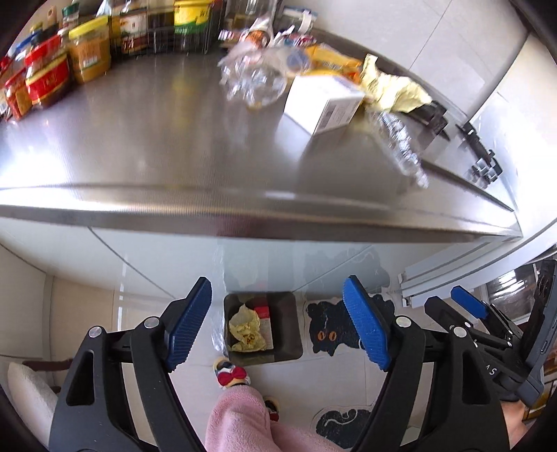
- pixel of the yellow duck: not in view
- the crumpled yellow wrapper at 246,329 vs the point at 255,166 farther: the crumpled yellow wrapper at 246,329
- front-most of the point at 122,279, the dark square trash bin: the point at 122,279
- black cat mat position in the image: 327,330
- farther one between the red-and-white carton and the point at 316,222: the red-and-white carton
